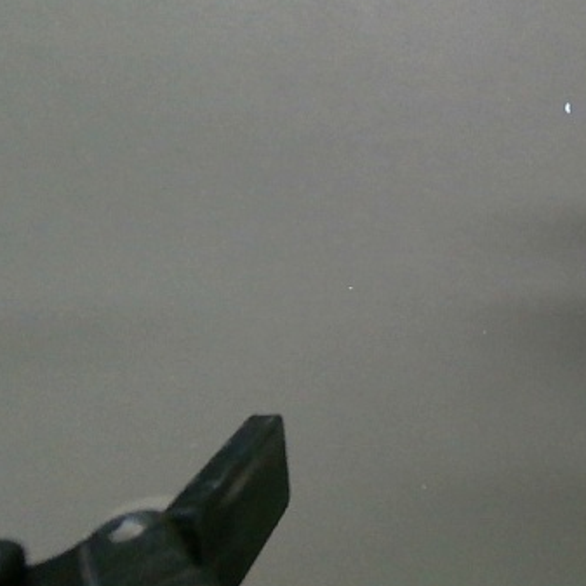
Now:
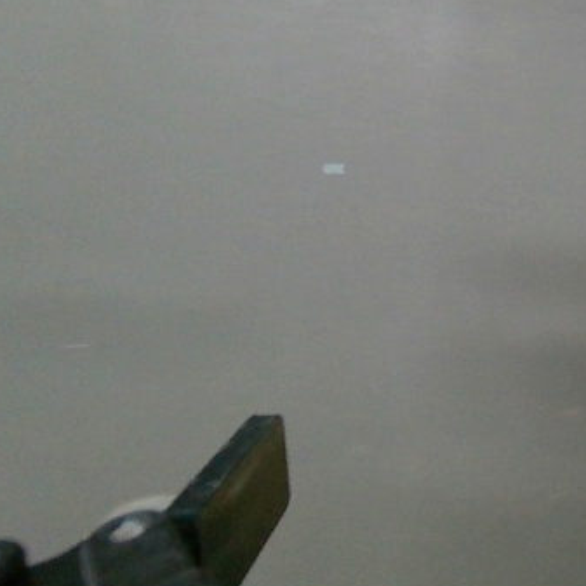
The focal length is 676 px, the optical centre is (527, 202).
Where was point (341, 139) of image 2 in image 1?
[574, 75]
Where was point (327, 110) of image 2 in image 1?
[560, 49]
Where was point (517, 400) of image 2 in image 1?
out of view
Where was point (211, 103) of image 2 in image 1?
[456, 51]
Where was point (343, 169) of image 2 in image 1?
[576, 101]
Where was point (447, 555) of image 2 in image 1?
out of view
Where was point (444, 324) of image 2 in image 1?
out of view
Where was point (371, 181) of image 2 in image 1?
out of view
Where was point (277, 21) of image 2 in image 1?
out of view
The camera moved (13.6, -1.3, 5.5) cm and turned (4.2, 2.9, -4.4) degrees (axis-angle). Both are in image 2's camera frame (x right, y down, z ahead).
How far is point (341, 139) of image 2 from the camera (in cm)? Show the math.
In image 1: (574, 75)
Lens distortion: small
With the camera's turn undone = (574, 75) rotated by (-4.2, -2.9, 4.4) degrees = (547, 129)
Shift in x = 547 − 341 = 206 px
Pixels from centre = 547 − 527 = 20 px
Depth = (focal length × move right − pixels from centre × move ahead) ÷ shift = (676 × 13.6 − 20 × 5.5) ÷ 206 = (9193.6 − 110) ÷ 206 = 9083.6 ÷ 206 = 44.1 cm
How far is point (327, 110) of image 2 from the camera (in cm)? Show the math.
In image 1: (560, 49)
Lens distortion: small
With the camera's turn undone = (560, 49) rotated by (-4.2, -2.9, 4.4) degrees = (535, 102)
Shift in x = 535 − 327 = 208 px
Pixels from centre = 535 − 527 = 8 px
Depth = (focal length × move right − pixels from centre × move ahead) ÷ shift = (676 × 13.6 − 8 × 5.5) ÷ 208 = (9193.6 − 44) ÷ 208 = 9149.6 ÷ 208 = 44.0 cm
